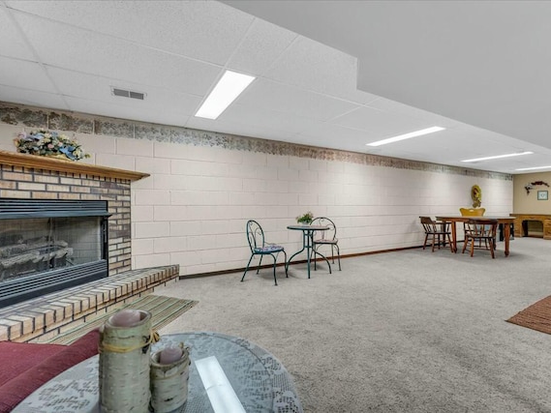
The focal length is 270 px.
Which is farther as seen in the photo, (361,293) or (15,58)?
(361,293)

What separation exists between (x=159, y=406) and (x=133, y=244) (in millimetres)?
3266

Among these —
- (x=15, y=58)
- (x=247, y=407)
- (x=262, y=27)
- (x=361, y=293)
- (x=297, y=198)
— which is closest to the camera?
(x=247, y=407)

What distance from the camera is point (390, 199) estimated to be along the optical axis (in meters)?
6.20

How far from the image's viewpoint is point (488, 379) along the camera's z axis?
1.70m

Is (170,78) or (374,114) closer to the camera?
(170,78)

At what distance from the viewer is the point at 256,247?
416cm

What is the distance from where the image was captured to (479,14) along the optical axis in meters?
0.38

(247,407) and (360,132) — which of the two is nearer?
(247,407)

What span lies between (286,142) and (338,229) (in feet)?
6.58

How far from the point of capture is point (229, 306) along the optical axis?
9.44 ft

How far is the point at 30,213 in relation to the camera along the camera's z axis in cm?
241

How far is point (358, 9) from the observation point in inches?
15.2

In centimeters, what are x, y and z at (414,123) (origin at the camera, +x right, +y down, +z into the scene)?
(189, -113, 371)

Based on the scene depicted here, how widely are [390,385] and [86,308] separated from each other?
251 centimetres

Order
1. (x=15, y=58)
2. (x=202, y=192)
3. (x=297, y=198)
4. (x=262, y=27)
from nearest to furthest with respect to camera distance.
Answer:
(x=262, y=27)
(x=15, y=58)
(x=202, y=192)
(x=297, y=198)

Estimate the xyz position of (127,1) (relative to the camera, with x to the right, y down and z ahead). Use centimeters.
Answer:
(-83, -115, 151)

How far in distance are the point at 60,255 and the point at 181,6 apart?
269 centimetres

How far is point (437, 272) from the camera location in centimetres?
430

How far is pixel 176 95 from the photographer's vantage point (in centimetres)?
281

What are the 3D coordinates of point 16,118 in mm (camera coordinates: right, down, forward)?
(-2869, -979, 2989)

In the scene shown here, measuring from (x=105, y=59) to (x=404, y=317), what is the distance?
3.41 meters

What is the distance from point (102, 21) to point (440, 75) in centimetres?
202
